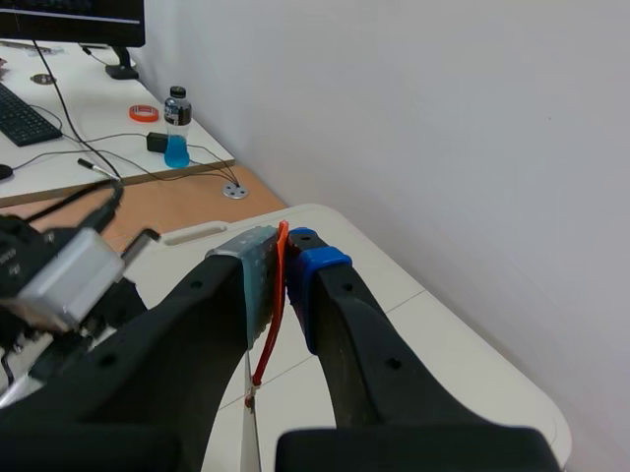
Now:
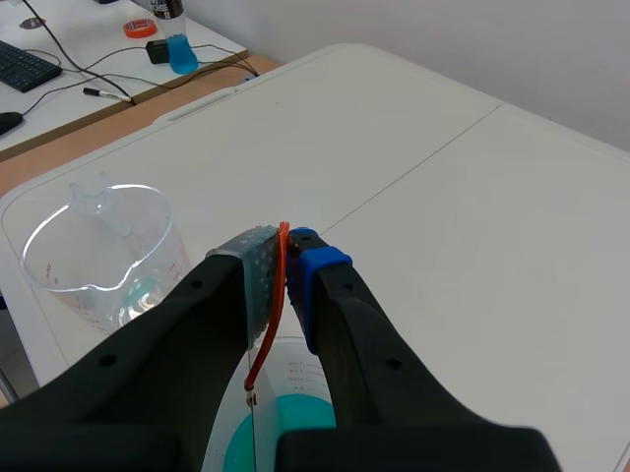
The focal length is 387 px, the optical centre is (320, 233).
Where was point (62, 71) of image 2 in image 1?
[62, 135]
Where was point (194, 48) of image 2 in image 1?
[189, 147]
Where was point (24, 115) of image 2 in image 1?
[14, 170]
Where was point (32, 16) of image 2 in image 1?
[45, 72]
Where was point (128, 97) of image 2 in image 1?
[118, 178]
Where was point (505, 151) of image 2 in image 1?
[419, 331]
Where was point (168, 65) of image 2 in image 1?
[162, 156]
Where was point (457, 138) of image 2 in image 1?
[387, 312]
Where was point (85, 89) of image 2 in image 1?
[79, 160]
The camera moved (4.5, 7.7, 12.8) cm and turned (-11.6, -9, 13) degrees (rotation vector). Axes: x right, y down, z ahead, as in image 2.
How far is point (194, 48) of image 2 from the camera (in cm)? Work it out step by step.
Same point in image 1: (189, 147)
Lens distortion: small
Without the rotation = (189, 147) rotated by (11.6, 9, -13) degrees = (223, 93)
Parallax in y = 93 - 48 = 45 px
Pixels from centre = 93 - 233 = -140 px
Depth = (focal length * move down - pixels from centre * move ahead) / parallax = (387 * 7.7 - (-140) * 12.8) / 45 = (2979.9 - (-1792)) / 45 = 4771.9 / 45 = 106.0 cm
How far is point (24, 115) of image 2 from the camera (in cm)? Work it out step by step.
Same point in image 1: (14, 170)
Lens distortion: too large to triangulate
Depth ~ 86.3 cm
